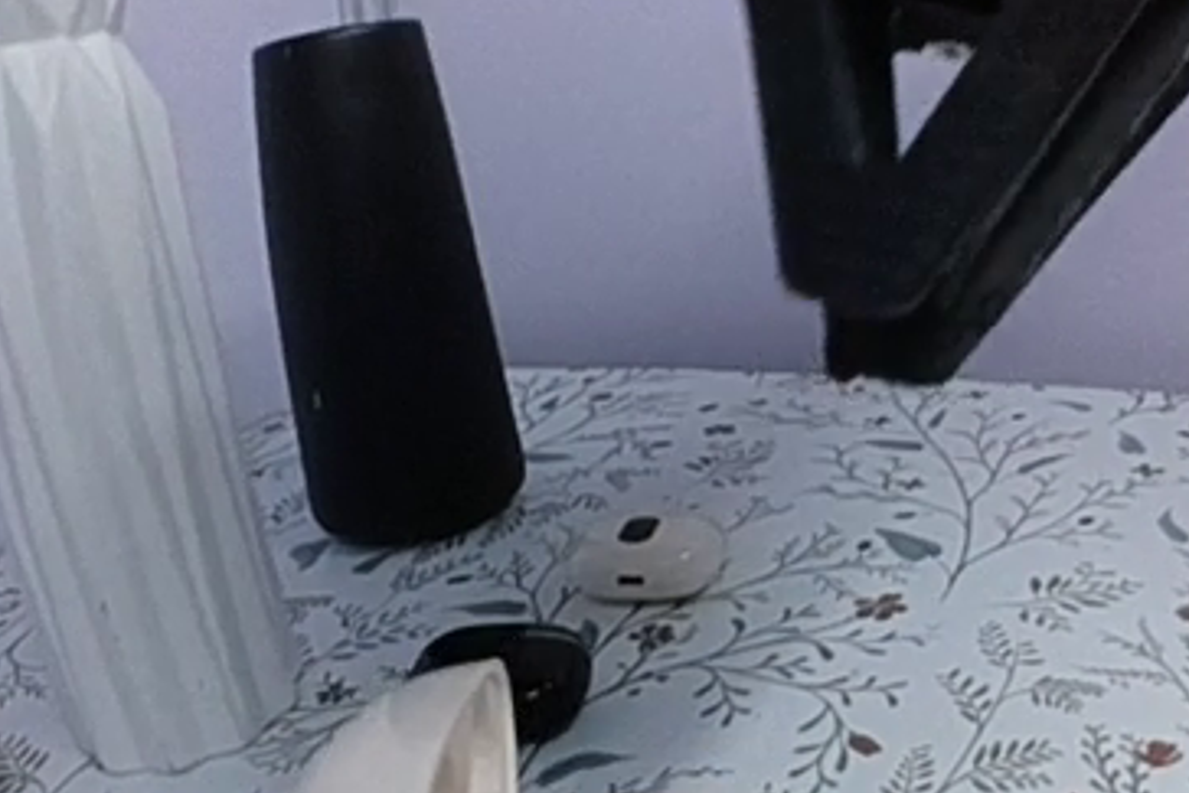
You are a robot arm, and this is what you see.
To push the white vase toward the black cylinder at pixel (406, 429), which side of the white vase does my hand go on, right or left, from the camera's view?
left

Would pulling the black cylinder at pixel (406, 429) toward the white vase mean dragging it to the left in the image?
yes

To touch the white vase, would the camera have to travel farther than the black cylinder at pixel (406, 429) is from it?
no

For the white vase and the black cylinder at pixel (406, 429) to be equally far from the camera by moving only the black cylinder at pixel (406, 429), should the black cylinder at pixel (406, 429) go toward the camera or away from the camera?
toward the camera

